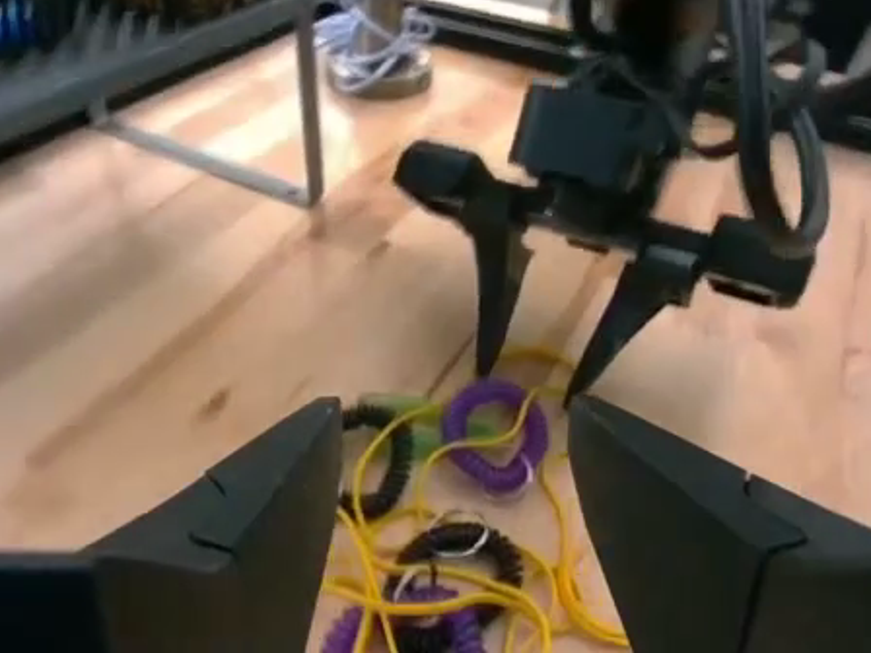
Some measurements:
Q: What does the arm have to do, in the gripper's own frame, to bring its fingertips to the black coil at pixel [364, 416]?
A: Left by 2.7 cm; down by 8.2 cm; forward by 14.5 cm.
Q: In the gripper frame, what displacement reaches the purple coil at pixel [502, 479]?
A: Right by 3.1 cm; down by 9.8 cm; forward by 12.3 cm.
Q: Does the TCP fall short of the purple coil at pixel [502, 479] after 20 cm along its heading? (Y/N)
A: N.
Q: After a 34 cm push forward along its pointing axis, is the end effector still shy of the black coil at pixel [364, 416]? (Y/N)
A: N.
